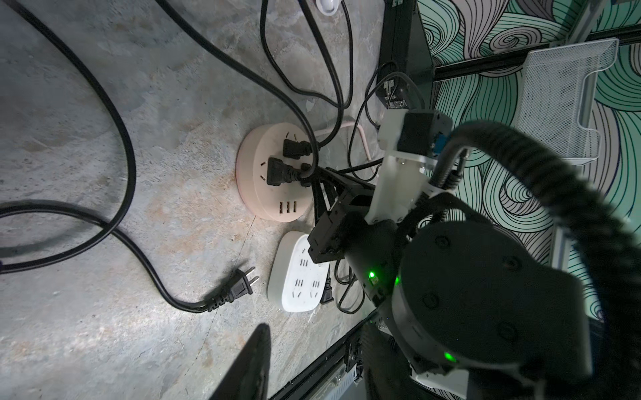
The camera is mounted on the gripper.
I wonder if the surface at (393, 152) is further away from the camera than the round hub located at (251, 152).
A. No B. Yes
Answer: A
The surface at (475, 66) and the surface at (432, 130): which one is nearer to the camera?
A. the surface at (475, 66) B. the surface at (432, 130)
Answer: B
Checking: how far is the surface at (425, 292) from my camera right now?
A. 140 millimeters B. 97 millimeters
Answer: B
Depth reading at the surface at (575, 357)?
A. 78 millimeters B. 138 millimeters
Answer: A
